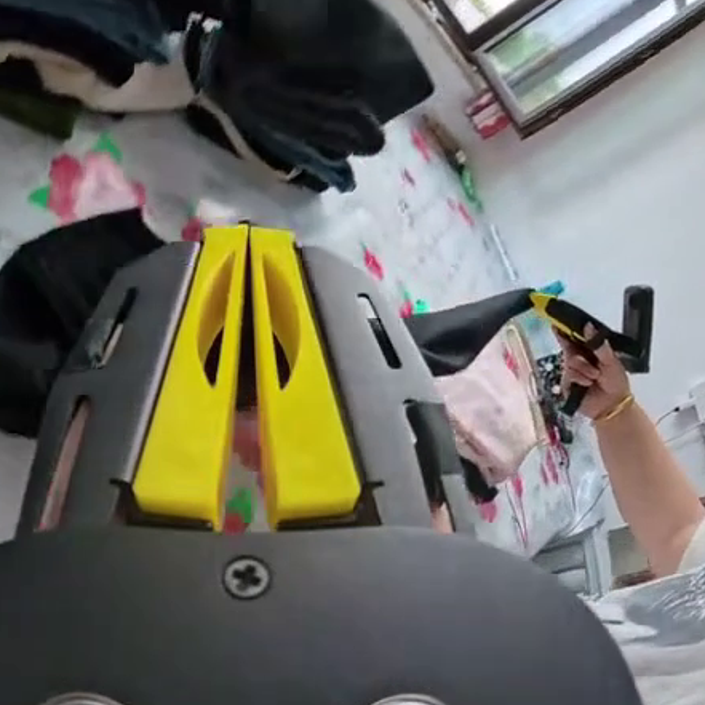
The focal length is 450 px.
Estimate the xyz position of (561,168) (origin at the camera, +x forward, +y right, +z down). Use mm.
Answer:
(2071, 1100, -851)

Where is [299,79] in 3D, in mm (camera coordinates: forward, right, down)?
(620, -71, -426)

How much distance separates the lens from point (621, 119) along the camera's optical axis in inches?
73.62

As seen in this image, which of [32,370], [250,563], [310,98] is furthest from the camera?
[310,98]

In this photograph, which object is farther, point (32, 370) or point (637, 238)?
point (637, 238)

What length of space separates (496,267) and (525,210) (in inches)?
16.11

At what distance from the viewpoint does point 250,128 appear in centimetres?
67.0

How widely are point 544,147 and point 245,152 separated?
199.7 cm

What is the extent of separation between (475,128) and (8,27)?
2359mm

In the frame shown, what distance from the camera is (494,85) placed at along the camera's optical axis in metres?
1.893

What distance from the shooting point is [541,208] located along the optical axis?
2138 mm

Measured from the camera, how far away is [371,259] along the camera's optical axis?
3.200 ft

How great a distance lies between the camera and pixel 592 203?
1982 mm

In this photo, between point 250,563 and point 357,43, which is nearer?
point 250,563

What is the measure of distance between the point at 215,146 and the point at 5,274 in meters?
0.437

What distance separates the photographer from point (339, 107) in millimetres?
699

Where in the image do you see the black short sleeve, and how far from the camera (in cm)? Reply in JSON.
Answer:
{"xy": [34, 314], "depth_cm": 34.1}

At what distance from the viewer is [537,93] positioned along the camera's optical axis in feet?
6.429
